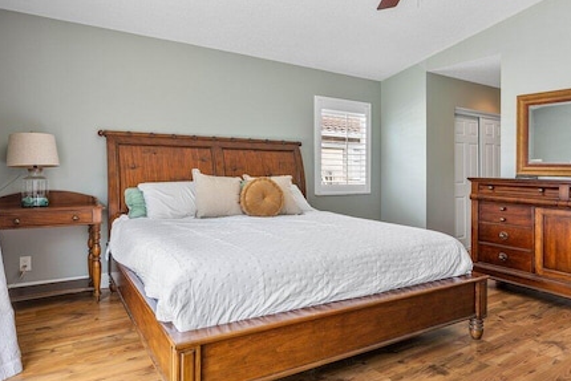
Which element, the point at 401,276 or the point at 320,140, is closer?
the point at 401,276

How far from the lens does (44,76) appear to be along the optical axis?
11.5ft

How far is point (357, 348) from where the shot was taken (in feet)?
7.58

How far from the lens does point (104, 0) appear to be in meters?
3.32

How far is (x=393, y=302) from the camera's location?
7.92 feet

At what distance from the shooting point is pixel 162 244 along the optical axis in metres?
2.33

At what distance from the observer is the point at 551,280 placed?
3470mm

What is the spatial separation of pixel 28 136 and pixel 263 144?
2262 millimetres

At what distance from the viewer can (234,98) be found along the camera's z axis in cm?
444

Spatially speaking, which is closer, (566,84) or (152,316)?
(152,316)

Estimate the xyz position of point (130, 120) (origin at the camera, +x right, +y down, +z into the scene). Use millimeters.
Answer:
(-1493, -686, 3901)

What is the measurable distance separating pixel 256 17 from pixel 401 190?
2.90 meters

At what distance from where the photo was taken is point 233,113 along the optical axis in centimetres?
444

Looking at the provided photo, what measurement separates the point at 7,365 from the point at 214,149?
2.52 meters

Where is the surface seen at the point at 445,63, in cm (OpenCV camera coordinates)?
(189, -151, 475)

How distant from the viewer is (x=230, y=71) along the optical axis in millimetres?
4395

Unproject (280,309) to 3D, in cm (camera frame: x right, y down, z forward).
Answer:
(-2, 59, 209)

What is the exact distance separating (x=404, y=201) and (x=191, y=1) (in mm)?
3504

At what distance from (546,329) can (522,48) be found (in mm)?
2675

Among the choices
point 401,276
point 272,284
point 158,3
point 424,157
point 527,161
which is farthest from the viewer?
point 424,157

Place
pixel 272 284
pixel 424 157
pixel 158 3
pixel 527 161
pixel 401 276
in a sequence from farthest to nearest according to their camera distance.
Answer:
pixel 424 157 > pixel 527 161 > pixel 158 3 > pixel 401 276 > pixel 272 284

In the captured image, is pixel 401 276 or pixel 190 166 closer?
pixel 401 276

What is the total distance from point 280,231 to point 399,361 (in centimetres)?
108
